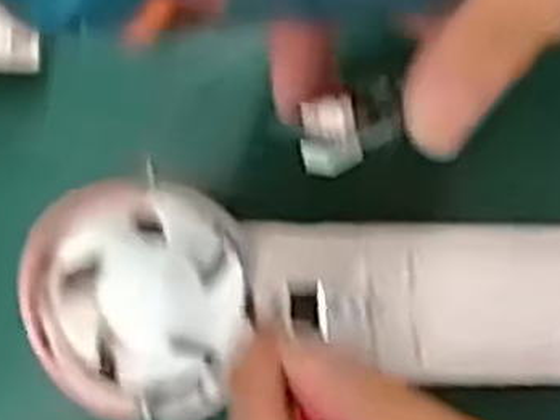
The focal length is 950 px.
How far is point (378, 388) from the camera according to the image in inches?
9.28

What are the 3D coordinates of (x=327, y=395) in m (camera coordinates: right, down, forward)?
(0.011, 0.045, 0.232)

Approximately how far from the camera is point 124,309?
0.241 m

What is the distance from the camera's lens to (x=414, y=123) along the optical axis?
0.220 meters

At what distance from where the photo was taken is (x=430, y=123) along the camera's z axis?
0.219 meters

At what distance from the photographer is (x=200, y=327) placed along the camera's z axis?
24.4cm

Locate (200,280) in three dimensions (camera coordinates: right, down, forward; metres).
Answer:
(-0.021, 0.019, 0.247)

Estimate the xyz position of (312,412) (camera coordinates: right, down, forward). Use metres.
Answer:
(0.007, 0.048, 0.228)

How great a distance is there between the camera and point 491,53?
0.221 metres

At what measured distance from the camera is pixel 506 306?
28.8 centimetres

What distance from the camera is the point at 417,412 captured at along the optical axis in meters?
0.232

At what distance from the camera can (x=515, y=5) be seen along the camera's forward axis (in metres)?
0.223
